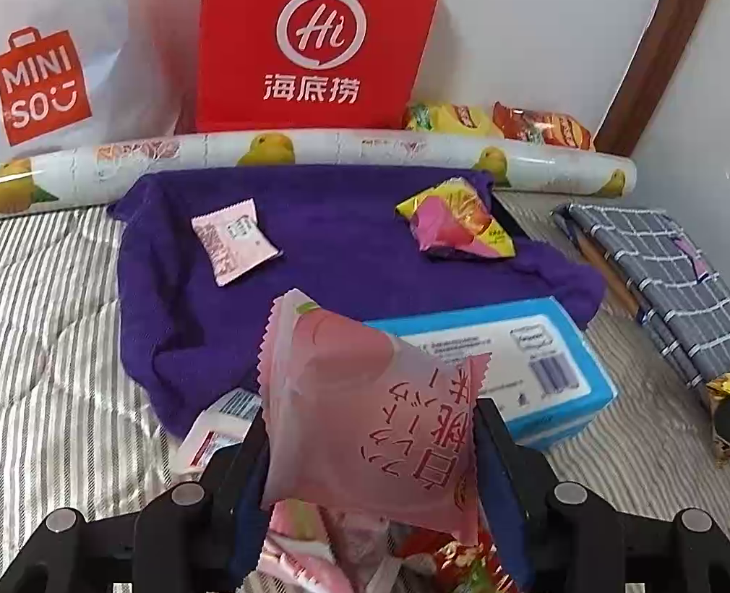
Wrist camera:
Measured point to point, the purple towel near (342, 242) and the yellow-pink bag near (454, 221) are 0.097 m apart.
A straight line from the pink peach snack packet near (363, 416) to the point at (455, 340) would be 0.156 m long.
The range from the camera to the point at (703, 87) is 0.509 m.
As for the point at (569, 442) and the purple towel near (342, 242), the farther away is the purple towel near (342, 242).
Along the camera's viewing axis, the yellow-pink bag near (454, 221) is 0.369 m out.
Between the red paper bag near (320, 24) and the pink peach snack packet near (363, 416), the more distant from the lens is the red paper bag.
